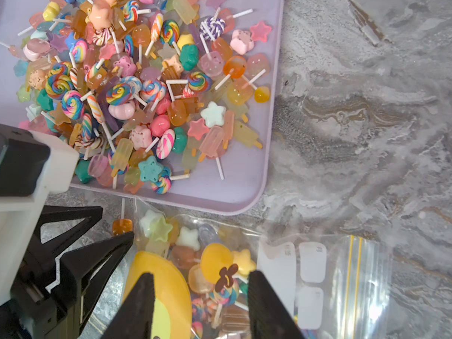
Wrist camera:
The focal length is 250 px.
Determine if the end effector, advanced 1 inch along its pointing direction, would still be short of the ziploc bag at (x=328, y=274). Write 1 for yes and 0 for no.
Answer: 1
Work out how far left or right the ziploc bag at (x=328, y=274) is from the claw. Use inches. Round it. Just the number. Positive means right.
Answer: 4
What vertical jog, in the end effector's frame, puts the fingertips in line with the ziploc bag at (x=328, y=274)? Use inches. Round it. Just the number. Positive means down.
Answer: 4
